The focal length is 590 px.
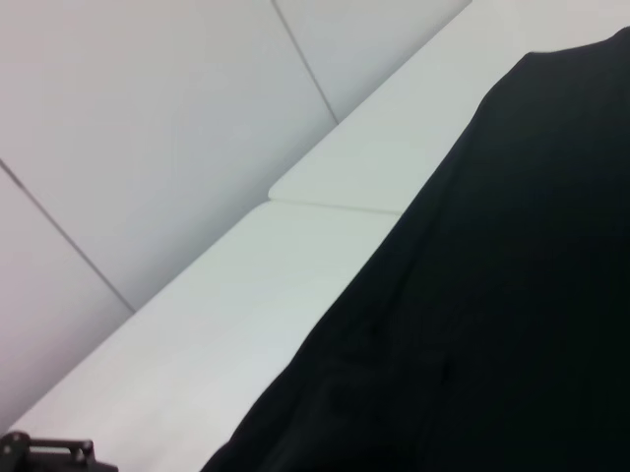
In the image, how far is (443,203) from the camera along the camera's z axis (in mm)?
552

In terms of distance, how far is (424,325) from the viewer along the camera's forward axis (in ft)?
1.42

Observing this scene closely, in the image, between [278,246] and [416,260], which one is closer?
[416,260]

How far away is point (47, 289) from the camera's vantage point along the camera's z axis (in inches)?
27.61

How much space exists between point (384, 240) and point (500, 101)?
9.01 inches

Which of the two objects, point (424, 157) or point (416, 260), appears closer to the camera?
point (416, 260)

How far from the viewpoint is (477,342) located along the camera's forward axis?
395 millimetres

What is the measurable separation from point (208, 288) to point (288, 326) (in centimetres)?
16.8

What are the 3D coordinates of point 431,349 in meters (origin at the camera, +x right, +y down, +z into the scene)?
(0.076, 0.076, 0.409)

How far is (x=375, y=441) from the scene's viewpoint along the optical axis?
1.211ft

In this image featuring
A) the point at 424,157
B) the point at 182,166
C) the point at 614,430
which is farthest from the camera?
the point at 182,166

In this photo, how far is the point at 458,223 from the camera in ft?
1.69

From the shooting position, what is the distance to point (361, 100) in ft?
2.99

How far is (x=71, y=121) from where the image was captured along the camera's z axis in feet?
2.24

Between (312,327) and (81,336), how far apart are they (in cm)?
37.0

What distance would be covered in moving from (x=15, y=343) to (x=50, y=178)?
0.20m

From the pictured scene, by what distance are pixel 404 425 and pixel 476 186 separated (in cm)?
25.8

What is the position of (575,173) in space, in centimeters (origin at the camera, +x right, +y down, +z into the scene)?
(20.7, -5.2, 48.9)

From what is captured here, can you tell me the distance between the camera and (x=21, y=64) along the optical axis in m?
0.64

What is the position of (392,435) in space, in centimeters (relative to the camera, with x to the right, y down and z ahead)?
(4.4, 12.1, 36.8)

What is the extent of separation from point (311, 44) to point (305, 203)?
26.8 centimetres

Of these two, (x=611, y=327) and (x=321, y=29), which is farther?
(x=321, y=29)

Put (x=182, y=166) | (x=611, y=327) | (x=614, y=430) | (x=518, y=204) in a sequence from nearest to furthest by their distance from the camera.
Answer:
(x=614, y=430) → (x=611, y=327) → (x=518, y=204) → (x=182, y=166)
